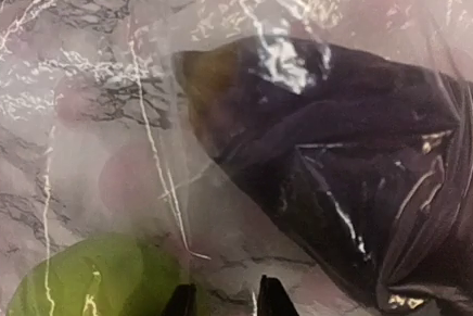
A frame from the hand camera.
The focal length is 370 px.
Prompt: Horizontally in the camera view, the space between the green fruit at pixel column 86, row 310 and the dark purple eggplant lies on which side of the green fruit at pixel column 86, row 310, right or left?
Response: Right

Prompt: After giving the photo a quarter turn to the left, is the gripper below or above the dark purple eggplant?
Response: Below

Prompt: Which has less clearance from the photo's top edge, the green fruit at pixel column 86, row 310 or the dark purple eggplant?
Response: The dark purple eggplant

